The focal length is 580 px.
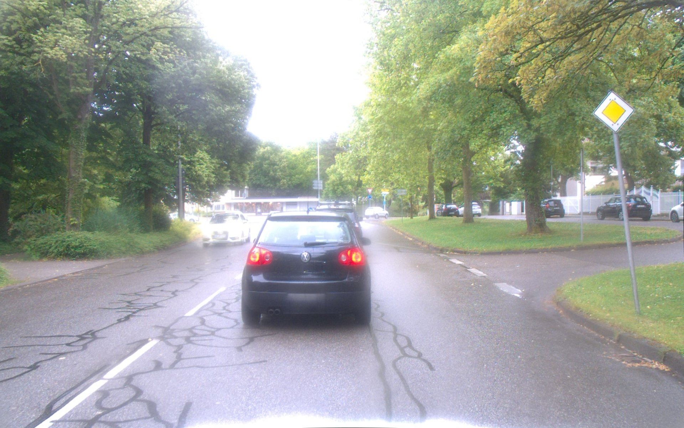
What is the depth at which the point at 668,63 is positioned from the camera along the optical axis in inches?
518

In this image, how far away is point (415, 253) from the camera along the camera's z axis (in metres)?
20.4

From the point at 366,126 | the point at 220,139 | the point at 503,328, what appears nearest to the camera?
the point at 503,328

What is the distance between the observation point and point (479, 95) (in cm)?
2162

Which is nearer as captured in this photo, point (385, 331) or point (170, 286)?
point (385, 331)

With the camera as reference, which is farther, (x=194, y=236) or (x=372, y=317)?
(x=194, y=236)

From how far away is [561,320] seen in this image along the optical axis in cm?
823

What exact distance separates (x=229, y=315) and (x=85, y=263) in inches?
455

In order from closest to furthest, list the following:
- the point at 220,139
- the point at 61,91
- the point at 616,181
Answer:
the point at 61,91
the point at 220,139
the point at 616,181

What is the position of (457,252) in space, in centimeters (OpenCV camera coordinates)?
(400, 146, 2100)

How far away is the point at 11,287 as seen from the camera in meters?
12.5

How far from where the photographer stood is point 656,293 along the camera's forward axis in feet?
30.3

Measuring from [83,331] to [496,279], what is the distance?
333 inches

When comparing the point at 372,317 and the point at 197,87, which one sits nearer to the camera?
the point at 372,317

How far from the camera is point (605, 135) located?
1859 centimetres

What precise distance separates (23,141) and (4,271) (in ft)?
29.0

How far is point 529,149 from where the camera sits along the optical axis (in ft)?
75.4

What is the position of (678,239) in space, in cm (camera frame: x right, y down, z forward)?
(1149, 94, 1994)

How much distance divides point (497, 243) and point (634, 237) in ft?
14.7

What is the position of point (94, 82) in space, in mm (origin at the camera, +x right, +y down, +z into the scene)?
(-8411, -4067, 19133)

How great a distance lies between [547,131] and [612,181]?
4232 centimetres

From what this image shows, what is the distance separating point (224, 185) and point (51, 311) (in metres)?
48.0

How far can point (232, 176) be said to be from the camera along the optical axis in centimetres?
6101
